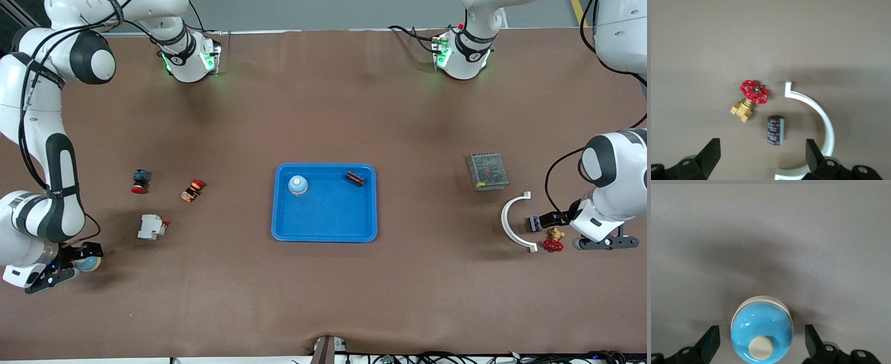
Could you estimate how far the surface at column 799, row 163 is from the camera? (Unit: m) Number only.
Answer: 0.281
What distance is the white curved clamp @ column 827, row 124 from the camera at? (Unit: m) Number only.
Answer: 0.242
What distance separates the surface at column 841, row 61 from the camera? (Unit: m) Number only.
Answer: 0.247
